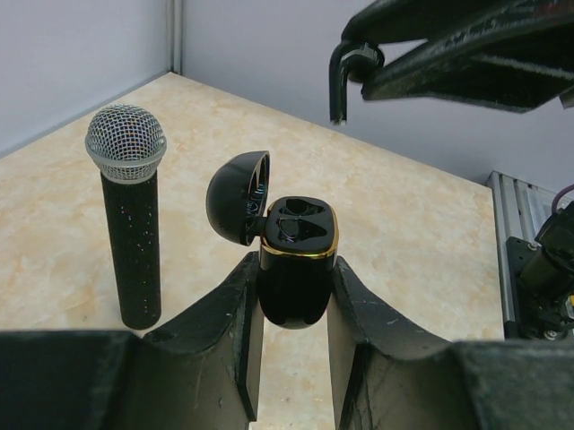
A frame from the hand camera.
Q: distance from camera to the spot at pixel [356, 370]? Round it.
A: 0.07 meters
Q: How far is the spot at pixel [468, 385] from where the picture was taken? Round it.
A: 0.03 meters
Q: How far back from the lens is the spot at pixel [493, 132]? Round it.
A: 0.74 meters
Q: From this vantage point, how far off is the spot at pixel [470, 65]? Round it.
A: 0.14 meters
